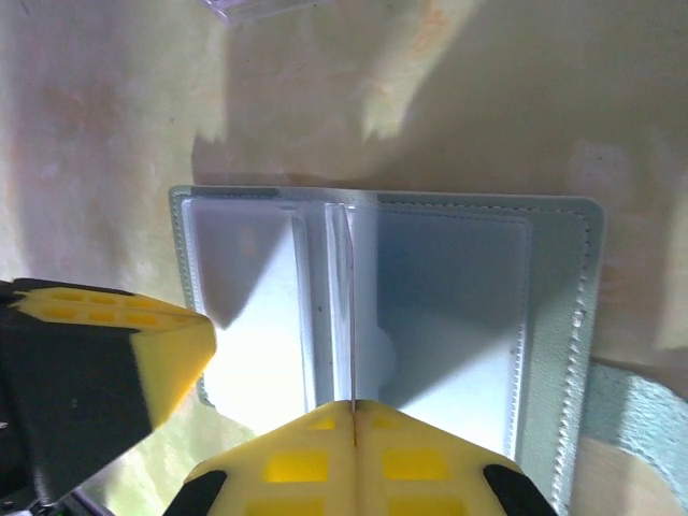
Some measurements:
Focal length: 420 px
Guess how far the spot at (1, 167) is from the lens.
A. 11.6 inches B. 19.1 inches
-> A.
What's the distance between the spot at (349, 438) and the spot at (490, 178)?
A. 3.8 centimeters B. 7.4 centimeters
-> B.
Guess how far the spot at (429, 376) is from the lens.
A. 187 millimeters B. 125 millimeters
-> B.
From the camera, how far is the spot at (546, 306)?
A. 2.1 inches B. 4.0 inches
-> B.
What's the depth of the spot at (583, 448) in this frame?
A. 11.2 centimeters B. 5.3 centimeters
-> A.
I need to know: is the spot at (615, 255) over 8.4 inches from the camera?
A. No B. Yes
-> A.
